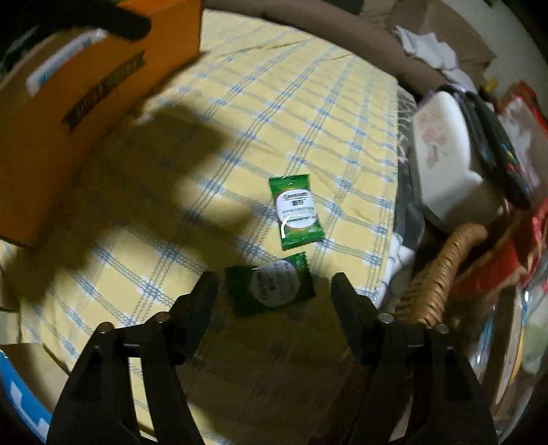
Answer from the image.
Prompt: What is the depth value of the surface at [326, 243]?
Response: 15.6cm

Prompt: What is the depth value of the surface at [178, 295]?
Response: 12.5cm

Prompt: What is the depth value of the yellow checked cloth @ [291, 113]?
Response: 19.7cm

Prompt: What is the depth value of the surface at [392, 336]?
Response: 6.3cm

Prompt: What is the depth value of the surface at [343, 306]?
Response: 9.4cm

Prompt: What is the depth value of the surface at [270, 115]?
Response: 19.0cm

